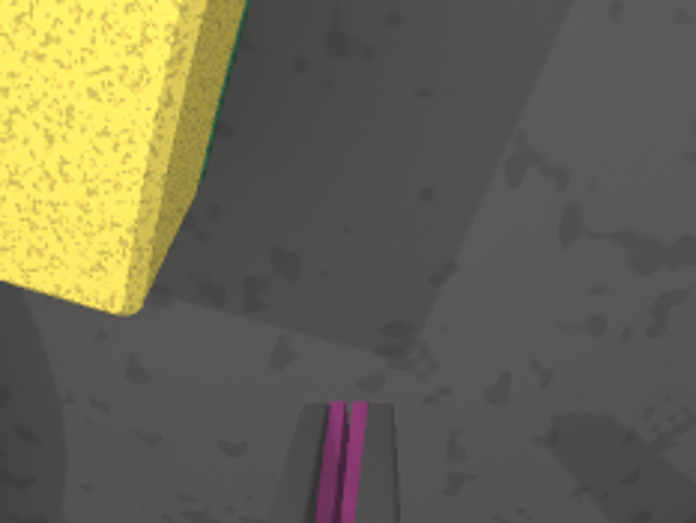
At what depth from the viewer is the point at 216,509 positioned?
16.5 centimetres

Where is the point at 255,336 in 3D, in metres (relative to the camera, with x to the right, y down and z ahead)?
(-0.017, 0.014, 0.137)

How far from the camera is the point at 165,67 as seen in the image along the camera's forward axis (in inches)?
2.81

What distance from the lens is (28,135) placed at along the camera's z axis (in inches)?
2.99

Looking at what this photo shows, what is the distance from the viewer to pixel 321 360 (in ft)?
0.46

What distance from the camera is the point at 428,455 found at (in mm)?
152

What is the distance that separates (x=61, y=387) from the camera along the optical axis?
0.15m

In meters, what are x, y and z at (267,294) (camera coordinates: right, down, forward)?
(-0.014, 0.006, 0.132)

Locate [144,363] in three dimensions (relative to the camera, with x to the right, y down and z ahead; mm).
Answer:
(-40, 19, 143)

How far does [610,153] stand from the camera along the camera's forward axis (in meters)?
0.11

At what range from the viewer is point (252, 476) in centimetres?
15.8

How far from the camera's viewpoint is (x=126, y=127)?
75 mm
